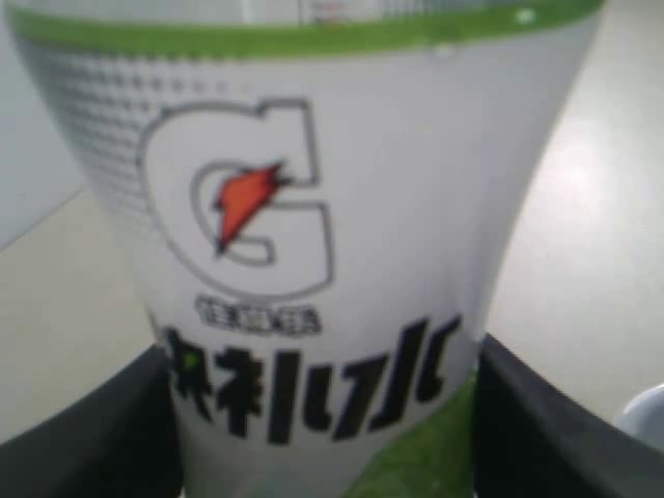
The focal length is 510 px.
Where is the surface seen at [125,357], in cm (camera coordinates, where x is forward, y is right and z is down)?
(22.0, -8.8, 5.6)

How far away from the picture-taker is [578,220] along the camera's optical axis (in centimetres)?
23.6

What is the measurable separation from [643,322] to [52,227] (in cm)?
33.3

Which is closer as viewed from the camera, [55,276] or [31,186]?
[55,276]

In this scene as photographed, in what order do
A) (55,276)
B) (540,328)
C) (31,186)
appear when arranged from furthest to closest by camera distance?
1. (31,186)
2. (55,276)
3. (540,328)

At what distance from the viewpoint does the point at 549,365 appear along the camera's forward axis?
174 mm

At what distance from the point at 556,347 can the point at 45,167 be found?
33.6cm

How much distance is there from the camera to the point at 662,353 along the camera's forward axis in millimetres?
170

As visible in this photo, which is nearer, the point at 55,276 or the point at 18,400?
the point at 18,400

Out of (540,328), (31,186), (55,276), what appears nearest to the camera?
(540,328)

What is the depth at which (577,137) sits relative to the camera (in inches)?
11.86

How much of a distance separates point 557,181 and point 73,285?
26.1 centimetres

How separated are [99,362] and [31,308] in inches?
2.83

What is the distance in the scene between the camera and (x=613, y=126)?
304mm

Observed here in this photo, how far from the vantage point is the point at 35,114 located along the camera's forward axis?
1.127 feet

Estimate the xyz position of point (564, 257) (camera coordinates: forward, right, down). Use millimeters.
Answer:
(218, 99, 14)

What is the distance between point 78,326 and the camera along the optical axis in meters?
0.244

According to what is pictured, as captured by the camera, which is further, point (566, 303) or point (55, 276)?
point (55, 276)

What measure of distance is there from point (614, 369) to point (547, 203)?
102 millimetres

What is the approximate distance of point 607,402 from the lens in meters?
0.160

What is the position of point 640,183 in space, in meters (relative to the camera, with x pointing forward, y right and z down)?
(0.251, 0.151, -0.021)

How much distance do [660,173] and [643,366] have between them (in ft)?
0.422

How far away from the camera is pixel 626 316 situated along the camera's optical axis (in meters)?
0.186
